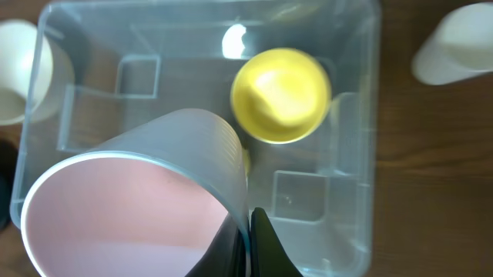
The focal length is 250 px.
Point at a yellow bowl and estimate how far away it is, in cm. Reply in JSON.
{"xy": [281, 84], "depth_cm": 34.4}
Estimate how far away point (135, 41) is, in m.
0.362
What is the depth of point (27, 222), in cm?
8.4
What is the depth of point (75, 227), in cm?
10.3
